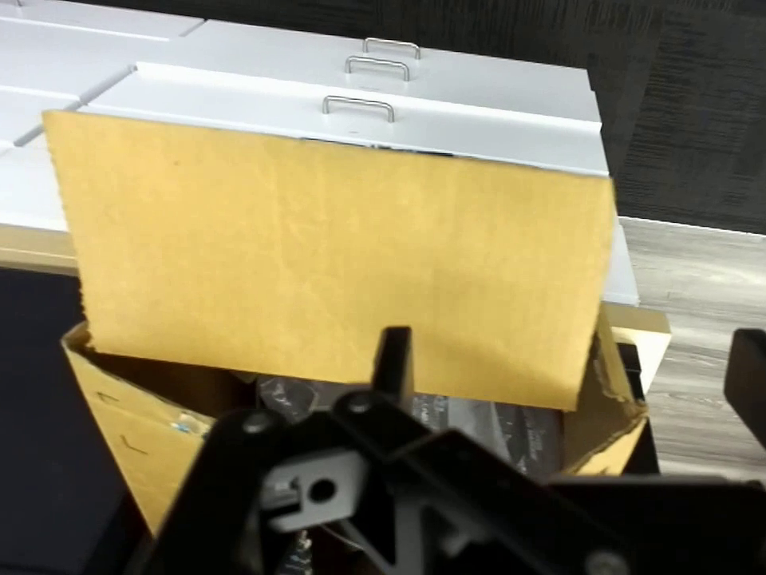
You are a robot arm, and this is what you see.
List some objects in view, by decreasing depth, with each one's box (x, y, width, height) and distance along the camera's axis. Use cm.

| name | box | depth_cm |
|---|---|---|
| white drawer cabinet | [137, 21, 463, 110] | 103.5 |
| white drawer cabinet | [88, 72, 519, 104] | 89.4 |
| brown cardboard box | [44, 111, 570, 299] | 24.1 |

